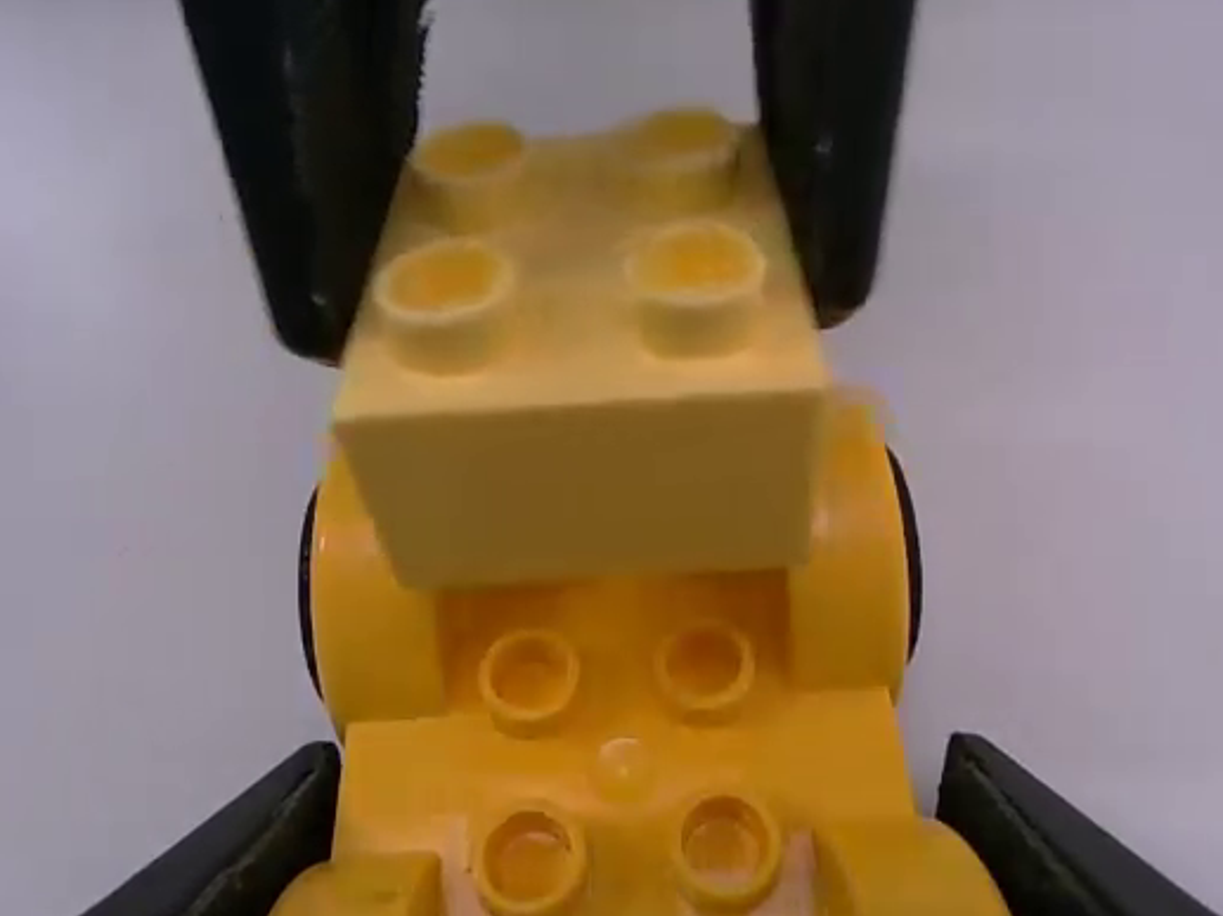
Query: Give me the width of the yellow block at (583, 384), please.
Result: Close to 0.032 m.
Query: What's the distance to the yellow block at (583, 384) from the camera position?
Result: Roughly 0.060 m from the viewpoint.
